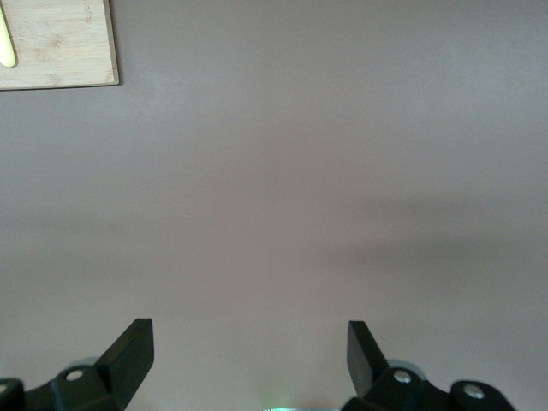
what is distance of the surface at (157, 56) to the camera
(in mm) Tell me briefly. Relative to the camera, the surface at (157, 56) sits at a depth of 519 mm.
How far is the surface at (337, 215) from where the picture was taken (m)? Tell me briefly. Seen from the camera, the surface at (337, 215) lies at a depth of 0.571 m.
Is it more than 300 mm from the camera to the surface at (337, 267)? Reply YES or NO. YES
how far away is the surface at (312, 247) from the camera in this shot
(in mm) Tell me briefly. The z-distance from the camera to the surface at (312, 247) is 587 mm.
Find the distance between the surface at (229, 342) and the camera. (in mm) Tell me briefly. The surface at (229, 342) has a depth from the camera of 637 mm.
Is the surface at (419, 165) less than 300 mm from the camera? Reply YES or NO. NO
